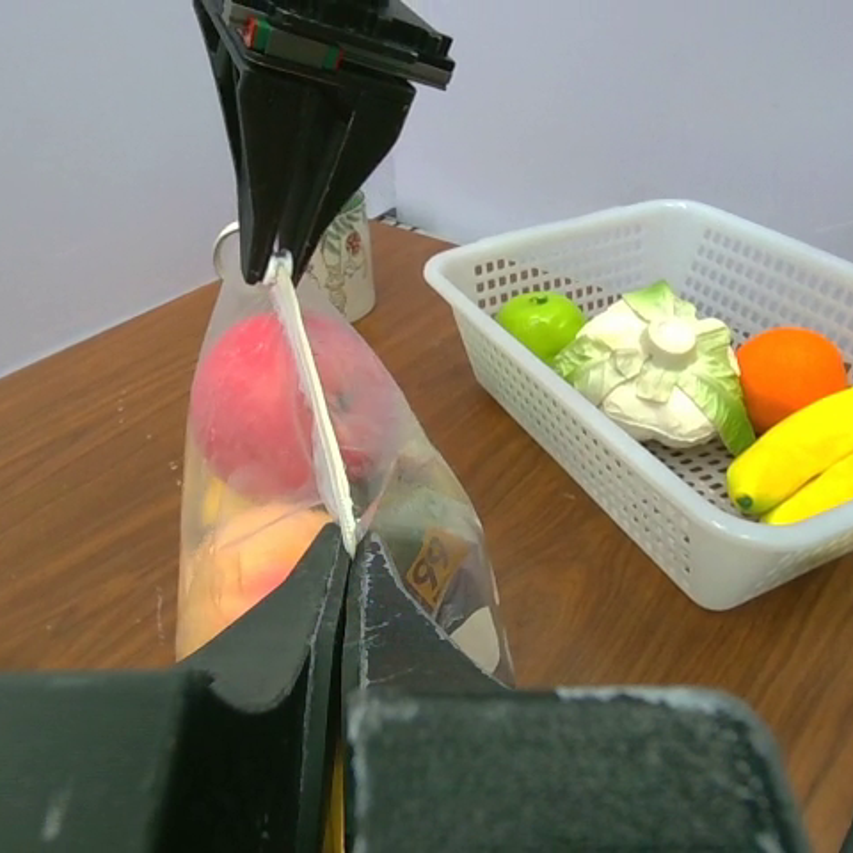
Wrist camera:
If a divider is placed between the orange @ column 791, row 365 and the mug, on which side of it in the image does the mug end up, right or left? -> left
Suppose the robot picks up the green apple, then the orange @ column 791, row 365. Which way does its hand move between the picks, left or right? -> right
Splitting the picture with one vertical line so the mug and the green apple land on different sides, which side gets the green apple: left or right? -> right
